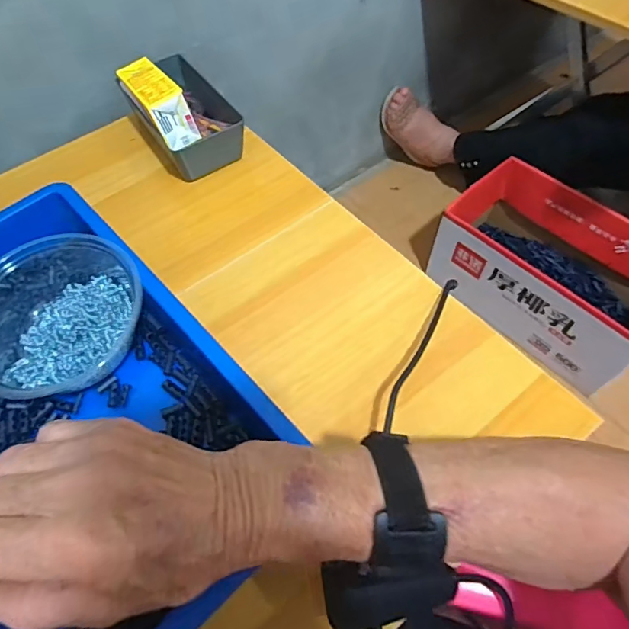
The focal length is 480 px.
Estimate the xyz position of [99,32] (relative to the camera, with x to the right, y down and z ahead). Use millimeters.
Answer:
(-278, -365, 562)

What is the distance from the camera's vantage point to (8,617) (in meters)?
0.21

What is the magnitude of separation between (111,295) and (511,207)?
2.929 ft

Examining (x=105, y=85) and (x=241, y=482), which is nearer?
(x=241, y=482)

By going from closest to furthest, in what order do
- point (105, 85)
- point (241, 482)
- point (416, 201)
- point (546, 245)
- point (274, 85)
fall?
point (241, 482), point (105, 85), point (274, 85), point (546, 245), point (416, 201)

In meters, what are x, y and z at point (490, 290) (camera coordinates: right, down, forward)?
(0.327, -0.050, 0.918)

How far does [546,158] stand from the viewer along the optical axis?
96.0cm

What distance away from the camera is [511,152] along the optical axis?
0.98 m

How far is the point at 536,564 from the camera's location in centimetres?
25.4

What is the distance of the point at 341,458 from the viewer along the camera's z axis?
10.25 inches

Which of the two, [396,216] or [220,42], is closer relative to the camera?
[220,42]

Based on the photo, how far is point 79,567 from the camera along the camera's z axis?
0.607 ft

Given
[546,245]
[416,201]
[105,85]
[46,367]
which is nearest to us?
[46,367]

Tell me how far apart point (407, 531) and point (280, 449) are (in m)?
0.07

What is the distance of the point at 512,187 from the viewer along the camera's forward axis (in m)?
0.95

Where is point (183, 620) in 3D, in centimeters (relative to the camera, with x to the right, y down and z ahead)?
(-6.7, 15.3, 25.3)

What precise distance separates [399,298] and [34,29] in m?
0.53

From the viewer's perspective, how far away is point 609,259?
0.91 m

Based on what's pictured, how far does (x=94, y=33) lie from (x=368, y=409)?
1.870 feet

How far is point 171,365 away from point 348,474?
0.629 feet

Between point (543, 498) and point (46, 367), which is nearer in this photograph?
point (543, 498)

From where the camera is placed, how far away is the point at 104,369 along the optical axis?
0.37m

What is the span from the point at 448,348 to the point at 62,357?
0.31m
